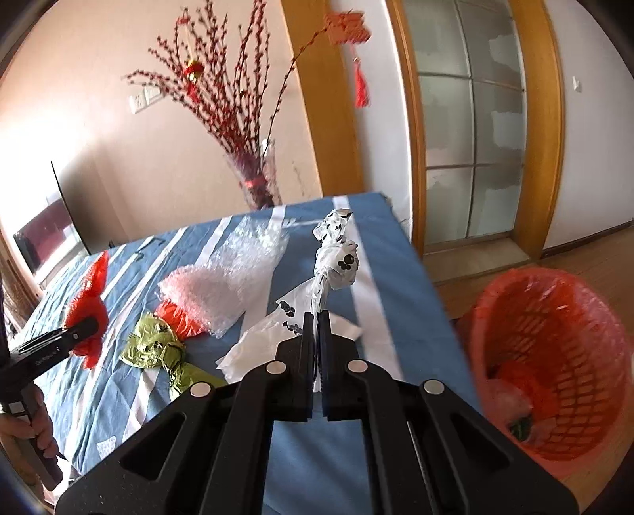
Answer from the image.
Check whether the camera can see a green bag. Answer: yes
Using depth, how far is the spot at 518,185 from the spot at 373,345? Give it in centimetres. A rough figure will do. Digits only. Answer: 168
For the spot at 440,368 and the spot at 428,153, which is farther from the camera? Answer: spot at 428,153
